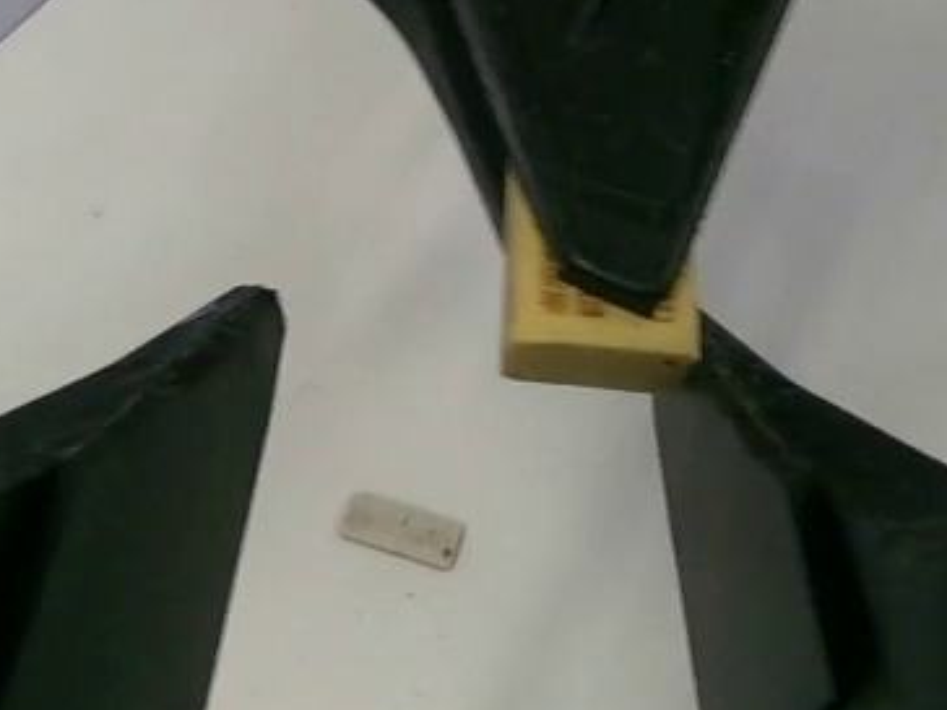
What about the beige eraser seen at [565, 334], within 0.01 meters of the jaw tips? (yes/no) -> No.
